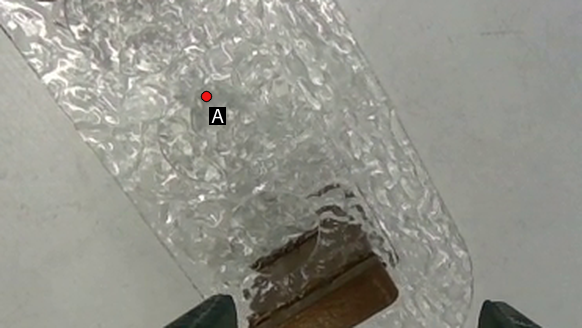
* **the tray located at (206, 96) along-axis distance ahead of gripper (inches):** 6
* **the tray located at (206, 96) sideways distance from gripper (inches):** 3 left
